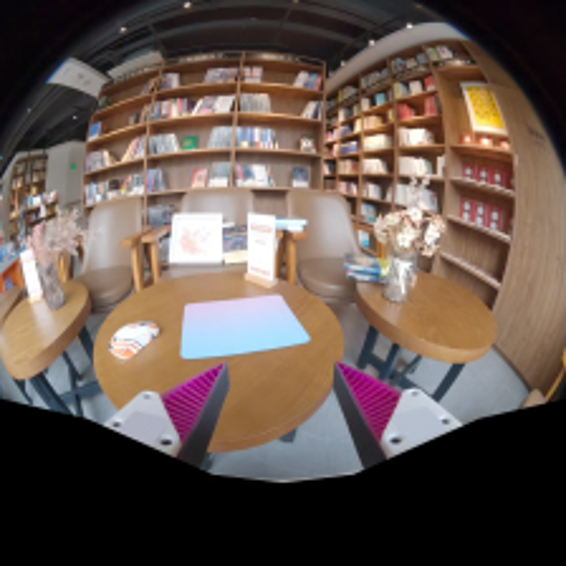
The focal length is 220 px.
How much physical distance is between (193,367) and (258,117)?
6.984 feet

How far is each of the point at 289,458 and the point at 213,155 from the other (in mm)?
2385

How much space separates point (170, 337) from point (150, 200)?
2.035 meters

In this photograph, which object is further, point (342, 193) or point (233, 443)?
point (342, 193)

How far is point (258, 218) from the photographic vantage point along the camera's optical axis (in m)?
0.616

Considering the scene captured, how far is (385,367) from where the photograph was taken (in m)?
0.600

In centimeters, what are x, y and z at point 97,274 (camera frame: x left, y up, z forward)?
(104.0, 4.4, 89.8)

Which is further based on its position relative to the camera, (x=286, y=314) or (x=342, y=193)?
(x=342, y=193)

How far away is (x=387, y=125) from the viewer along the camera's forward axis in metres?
1.950

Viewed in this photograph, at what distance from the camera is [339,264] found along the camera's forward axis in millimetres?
1206

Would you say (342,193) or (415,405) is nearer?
(415,405)

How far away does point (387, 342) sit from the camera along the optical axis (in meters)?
1.241

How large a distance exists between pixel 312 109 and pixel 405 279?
2026 millimetres

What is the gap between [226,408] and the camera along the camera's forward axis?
0.280 metres

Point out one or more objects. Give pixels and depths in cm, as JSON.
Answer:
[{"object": "light blue rectangular mouse mat", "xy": [246, 324], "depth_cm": 47.7}, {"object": "flower vase", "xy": [400, 258], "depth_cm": 56.5}, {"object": "round wooden table", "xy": [284, 385], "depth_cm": 33.2}]

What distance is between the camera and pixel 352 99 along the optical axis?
2.468 m

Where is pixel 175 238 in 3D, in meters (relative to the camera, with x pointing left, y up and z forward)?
(0.570, 0.229, 1.060)

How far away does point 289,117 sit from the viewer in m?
1.644
